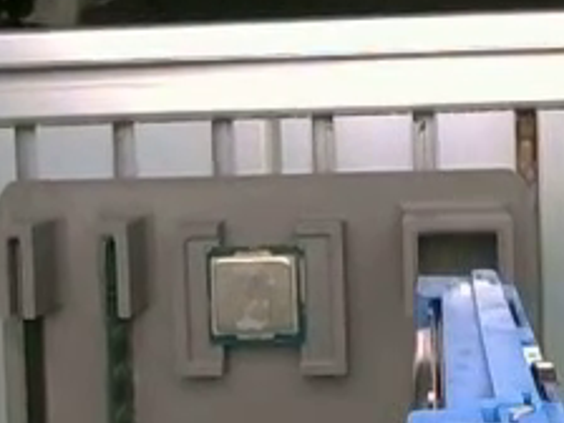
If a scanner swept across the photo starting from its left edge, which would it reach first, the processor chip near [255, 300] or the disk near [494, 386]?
The processor chip
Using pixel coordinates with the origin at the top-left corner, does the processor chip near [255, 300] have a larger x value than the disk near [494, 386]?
No
